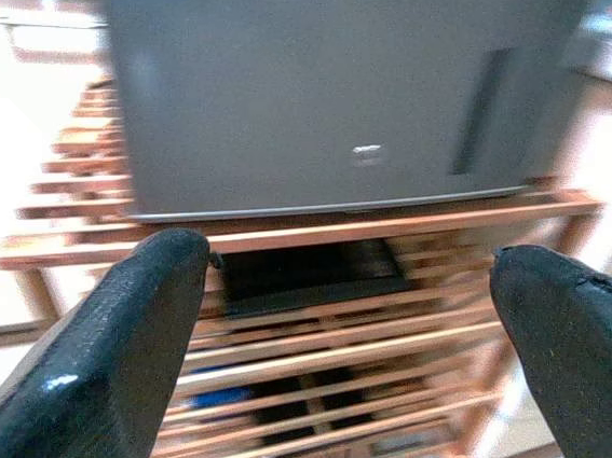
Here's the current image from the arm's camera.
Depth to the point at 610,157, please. 47.2 cm or so.
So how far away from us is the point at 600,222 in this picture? Somewhere near 52.7 cm.
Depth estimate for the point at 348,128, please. I'd say 40.0 cm.
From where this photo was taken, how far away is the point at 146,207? About 39.6 cm.
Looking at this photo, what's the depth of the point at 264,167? Depth: 40.0 cm.
